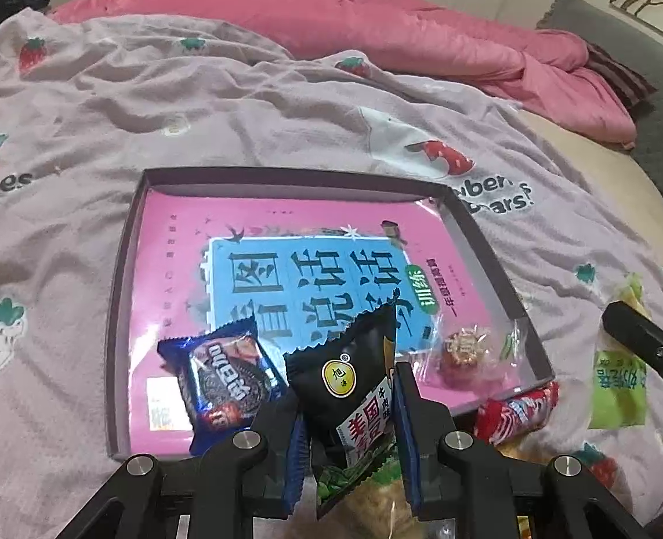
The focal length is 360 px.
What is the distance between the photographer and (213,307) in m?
0.240

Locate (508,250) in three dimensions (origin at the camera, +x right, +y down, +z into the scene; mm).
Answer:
(195, -21, 360)

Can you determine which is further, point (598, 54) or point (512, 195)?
point (598, 54)

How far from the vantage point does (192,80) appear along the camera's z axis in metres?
0.391

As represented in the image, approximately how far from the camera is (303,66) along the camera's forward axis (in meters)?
0.500

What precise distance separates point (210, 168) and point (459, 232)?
0.247 m

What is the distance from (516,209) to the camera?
1.301ft

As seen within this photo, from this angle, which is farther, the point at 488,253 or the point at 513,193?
the point at 513,193

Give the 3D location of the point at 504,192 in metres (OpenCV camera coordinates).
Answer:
(0.213, -0.097, 0.400)

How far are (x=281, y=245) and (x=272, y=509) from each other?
24.1 cm

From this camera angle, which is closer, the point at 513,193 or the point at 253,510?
the point at 253,510

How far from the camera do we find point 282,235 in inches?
11.77

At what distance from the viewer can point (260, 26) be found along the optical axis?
52.1 centimetres

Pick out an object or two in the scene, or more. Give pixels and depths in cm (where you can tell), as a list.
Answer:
- blue cookie packet (225, 384): 18.5 cm
- green-pea packet (358, 480)
- strawberry blanket (131, 114): 33.0 cm
- shallow tray (123, 288): 21.1 cm
- clear-wrapped round sweet (466, 353)
- pink book (294, 253): 28.9 cm

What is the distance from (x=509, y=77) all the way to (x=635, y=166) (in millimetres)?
745

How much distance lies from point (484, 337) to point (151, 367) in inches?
8.85

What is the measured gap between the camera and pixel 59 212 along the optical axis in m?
0.235

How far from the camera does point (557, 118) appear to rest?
0.860 meters
